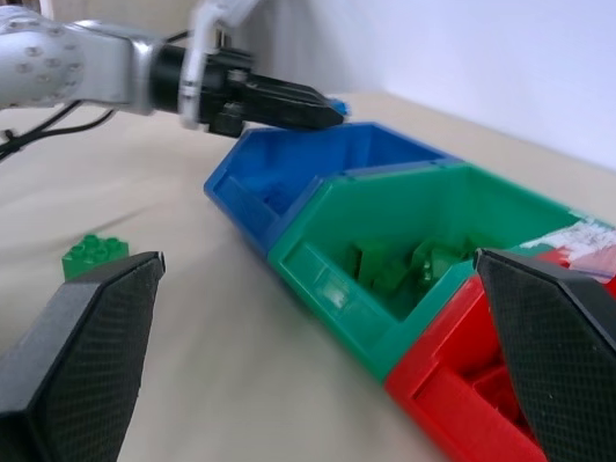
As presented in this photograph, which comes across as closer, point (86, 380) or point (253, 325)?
point (86, 380)

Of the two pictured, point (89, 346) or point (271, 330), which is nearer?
point (89, 346)

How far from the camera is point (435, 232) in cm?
35.7

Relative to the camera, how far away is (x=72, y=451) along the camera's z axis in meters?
0.061

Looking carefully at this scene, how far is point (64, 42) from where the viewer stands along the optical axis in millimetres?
291

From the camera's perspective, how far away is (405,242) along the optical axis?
34.4cm

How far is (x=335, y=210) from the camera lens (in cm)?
30.0

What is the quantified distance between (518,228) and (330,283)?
5.97 inches

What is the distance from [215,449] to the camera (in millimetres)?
205

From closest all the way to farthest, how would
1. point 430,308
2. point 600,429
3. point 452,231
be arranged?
point 600,429
point 430,308
point 452,231

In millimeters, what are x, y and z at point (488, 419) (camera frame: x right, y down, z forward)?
(73, 76, 185)

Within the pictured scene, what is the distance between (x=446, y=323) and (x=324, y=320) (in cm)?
7.3

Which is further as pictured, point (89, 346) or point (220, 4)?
point (220, 4)

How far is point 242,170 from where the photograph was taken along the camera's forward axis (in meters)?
0.388

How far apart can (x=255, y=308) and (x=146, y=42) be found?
20.2cm

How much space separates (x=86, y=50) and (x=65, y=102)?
1.53 inches

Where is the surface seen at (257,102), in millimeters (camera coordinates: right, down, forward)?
(-36, -92, 327)

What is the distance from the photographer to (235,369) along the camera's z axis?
0.249 metres

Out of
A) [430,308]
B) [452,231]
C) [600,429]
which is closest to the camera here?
[600,429]

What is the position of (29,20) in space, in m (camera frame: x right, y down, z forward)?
(-0.174, -0.132, 0.280)

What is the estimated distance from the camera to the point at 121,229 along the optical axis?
1.230 feet

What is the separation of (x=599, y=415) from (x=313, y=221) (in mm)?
235

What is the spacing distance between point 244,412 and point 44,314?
6.93 inches
